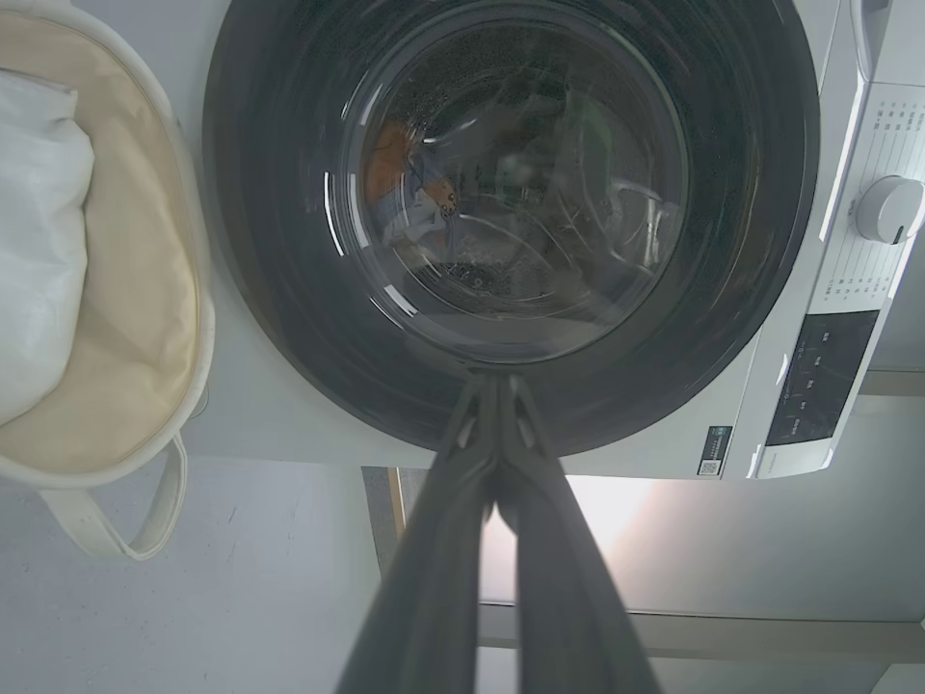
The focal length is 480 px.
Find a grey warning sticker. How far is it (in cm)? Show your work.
Position in the image: (717, 432)
Edges: (708, 475), (720, 426)
Size in the image = sqrt((720 - 708)**2 + (475 - 426)**2) = 50 px
Actual size ~ 5.6 cm
Depth = focal length * actual size / size in the image = 480 * 5.6 / 50 = 53.8 cm
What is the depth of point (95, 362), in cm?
38.8
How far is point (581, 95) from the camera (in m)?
0.40
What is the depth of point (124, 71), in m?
0.37
